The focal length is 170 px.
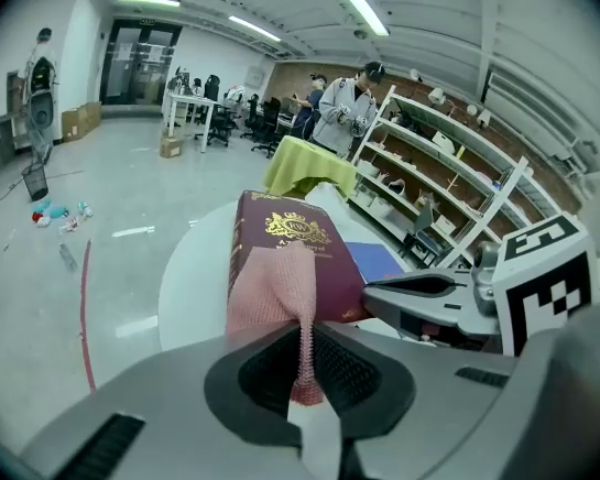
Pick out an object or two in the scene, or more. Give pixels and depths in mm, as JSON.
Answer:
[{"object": "pink knitted cloth", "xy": [273, 290], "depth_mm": 110}]

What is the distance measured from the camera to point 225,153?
2.350 metres

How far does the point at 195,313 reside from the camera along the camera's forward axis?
141 millimetres

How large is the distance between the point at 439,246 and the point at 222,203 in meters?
2.902

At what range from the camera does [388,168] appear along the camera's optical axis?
2449mm

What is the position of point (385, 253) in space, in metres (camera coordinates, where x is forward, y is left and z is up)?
(0.381, -0.211, -0.034)

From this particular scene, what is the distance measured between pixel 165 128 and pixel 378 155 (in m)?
4.003

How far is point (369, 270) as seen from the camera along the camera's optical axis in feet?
1.006

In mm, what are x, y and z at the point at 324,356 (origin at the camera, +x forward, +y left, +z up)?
(83, -14, -66)

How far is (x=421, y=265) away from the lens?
199.9 cm

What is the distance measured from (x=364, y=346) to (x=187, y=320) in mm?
153

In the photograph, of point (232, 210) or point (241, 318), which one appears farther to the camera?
point (232, 210)

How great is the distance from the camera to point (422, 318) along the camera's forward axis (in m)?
0.102

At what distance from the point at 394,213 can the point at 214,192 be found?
2657mm

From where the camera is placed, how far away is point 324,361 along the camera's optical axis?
0.273 ft

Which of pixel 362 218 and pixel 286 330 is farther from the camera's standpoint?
pixel 362 218

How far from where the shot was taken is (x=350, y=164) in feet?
3.742

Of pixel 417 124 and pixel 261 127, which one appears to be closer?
pixel 417 124
